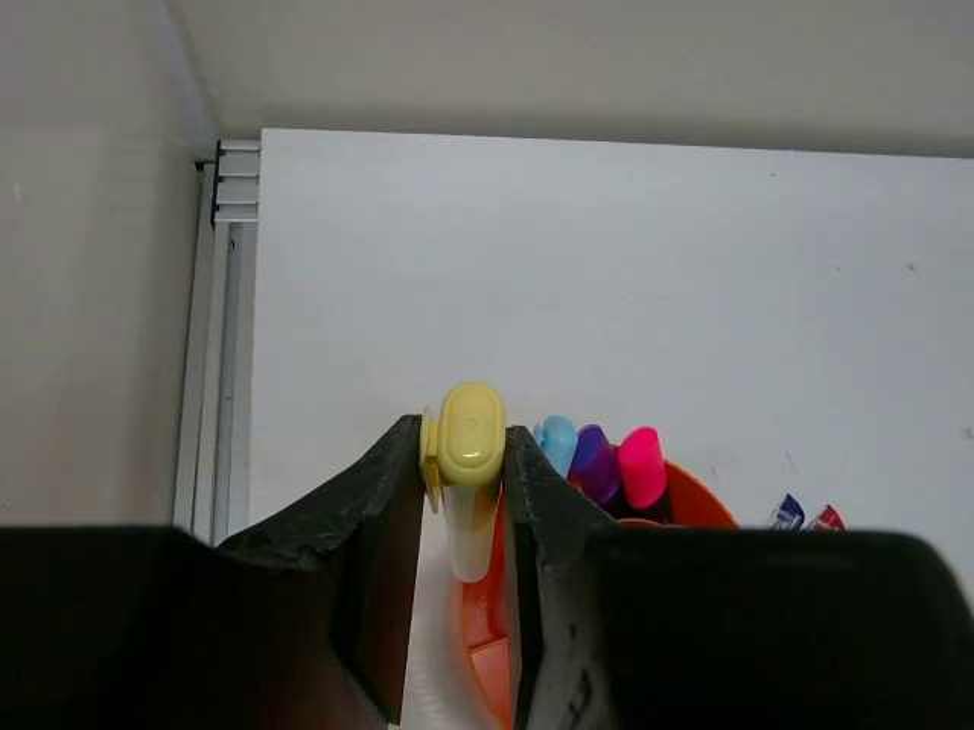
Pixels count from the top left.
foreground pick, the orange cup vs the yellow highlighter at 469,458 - the yellow highlighter
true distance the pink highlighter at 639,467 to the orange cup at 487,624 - 11.3cm
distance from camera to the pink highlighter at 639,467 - 28.2cm
